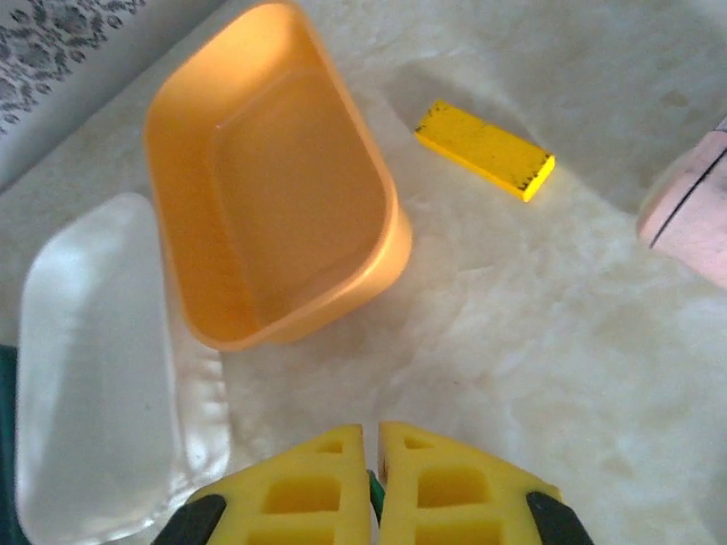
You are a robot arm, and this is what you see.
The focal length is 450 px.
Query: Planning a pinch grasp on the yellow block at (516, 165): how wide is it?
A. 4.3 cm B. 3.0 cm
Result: B
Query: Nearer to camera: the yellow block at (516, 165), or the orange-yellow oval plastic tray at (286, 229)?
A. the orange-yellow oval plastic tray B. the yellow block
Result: B
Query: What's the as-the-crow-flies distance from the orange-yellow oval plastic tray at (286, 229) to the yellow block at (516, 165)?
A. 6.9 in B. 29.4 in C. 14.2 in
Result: A
